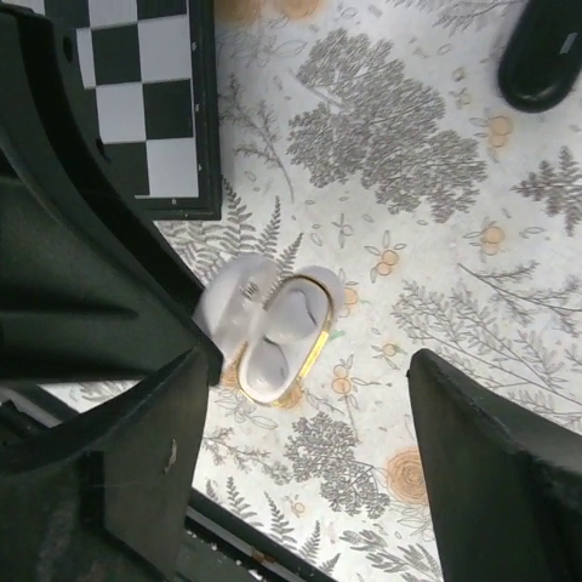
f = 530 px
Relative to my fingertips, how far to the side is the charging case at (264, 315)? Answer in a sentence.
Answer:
Seen from the wrist camera, the charging case at (264, 315) is offset from the fingertips by 15mm to the left.
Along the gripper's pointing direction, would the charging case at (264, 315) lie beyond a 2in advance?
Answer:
No.
